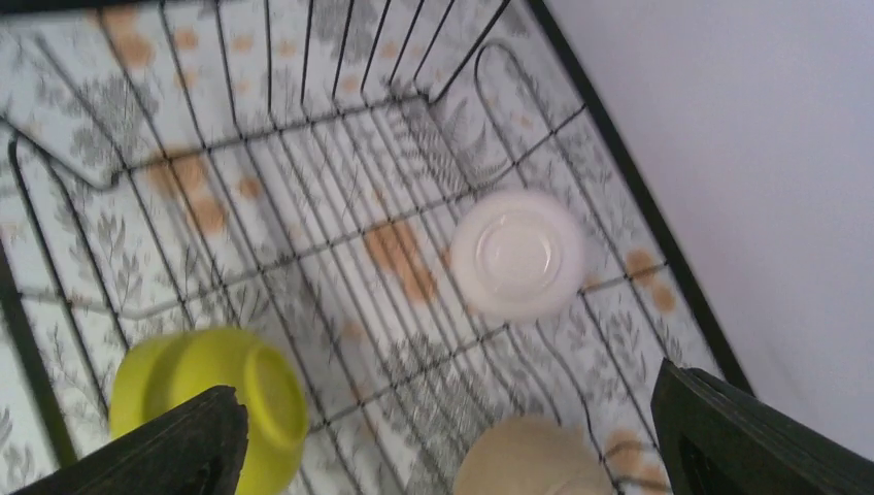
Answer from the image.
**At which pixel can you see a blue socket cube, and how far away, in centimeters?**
Not in frame

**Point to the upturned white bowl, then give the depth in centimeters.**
516,253, 31.4 cm

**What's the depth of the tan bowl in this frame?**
28.3 cm

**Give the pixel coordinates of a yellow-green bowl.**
204,361

